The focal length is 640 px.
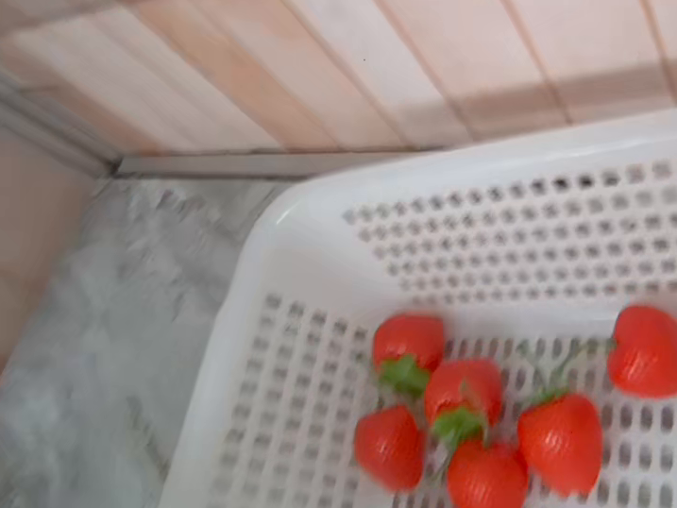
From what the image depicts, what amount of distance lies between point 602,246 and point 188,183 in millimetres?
462

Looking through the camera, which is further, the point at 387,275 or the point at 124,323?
the point at 124,323

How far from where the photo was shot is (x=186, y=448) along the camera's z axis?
1.026 feet

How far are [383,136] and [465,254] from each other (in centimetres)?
22.1

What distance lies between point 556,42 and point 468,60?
67 millimetres

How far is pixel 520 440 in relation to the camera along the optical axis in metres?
0.29

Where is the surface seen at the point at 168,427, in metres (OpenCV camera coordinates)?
(-0.117, 0.118, 0.519)

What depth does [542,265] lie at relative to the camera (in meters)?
0.29

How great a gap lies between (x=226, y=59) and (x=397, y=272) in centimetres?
24.1

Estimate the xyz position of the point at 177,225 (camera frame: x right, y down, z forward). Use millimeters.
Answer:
(-137, -26, 632)

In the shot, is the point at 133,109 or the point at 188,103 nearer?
the point at 188,103

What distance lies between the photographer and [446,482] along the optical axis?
0.30 meters

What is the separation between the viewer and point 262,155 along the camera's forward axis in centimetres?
59.2

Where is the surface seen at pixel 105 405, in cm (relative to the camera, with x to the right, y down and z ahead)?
(-17.8, 11.3, 58.3)

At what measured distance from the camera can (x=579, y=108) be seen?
369 millimetres

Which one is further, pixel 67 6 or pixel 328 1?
pixel 67 6

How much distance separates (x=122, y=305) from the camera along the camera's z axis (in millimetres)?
633

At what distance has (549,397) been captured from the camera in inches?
11.18

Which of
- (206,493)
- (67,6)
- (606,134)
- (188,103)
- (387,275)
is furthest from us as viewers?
(188,103)

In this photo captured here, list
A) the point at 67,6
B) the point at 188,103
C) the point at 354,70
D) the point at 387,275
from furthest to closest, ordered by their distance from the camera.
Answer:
the point at 188,103 → the point at 67,6 → the point at 354,70 → the point at 387,275

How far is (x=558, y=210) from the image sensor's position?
0.26 meters

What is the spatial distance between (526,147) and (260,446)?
183 mm

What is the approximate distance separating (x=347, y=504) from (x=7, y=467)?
0.41 m
